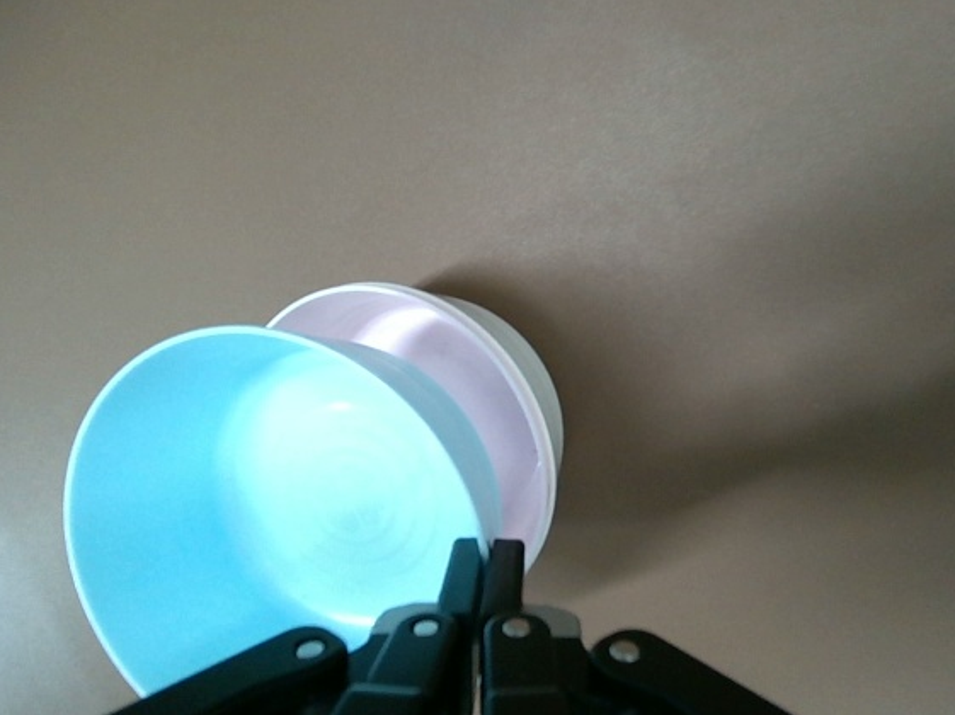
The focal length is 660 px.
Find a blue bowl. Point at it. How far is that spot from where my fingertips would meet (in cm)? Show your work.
Where the fingertips would meet: pixel (492, 579), depth ≈ 16.4 cm
Blue bowl: pixel (268, 482), depth ≈ 19.1 cm
Forward = object depth − fingertip depth = 19.1 − 16.4 = 2.7 cm
Right of the fingertips ≈ -6.7 cm
Down from the fingertips ≈ -1.8 cm
Distance = √(forward² + right² + down²) = √(2.7² + (-6.7)² + (-1.8)²) = 7.4 cm
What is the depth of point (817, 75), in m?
0.199
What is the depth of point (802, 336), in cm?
21.5
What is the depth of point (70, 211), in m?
0.317
